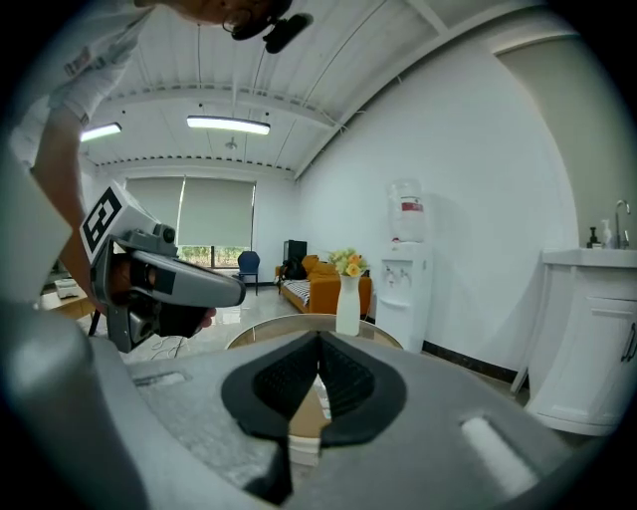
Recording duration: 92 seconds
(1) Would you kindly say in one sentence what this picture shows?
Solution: The picture shows a wide-angle view over a gripper's dark jaws of a bright room with a vase of flowers, a sofa and a water dispenser, with a person holding a device on the left.
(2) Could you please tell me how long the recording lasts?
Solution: The recording lasts 92 seconds.
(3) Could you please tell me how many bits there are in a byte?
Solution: There are eight bits in a byte.
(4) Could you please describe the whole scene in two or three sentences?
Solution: A fisheye view looks past dark gripper jaws into a bright, white-walled room with a round table and a white vase of flowers. Behind it are an orange sofa, a blue chair and a window with blinds, while a water dispenser and a white cabinet with a sink stand to the right. On the left, a person is holding a grey and black device with a black-and-white square marker on it.
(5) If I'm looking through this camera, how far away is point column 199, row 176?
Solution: ~275 cm
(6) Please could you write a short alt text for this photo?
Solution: Fisheye view from a gripper in a bright room with flowers on a round table.
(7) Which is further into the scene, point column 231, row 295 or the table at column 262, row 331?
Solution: The table at column 262, row 331
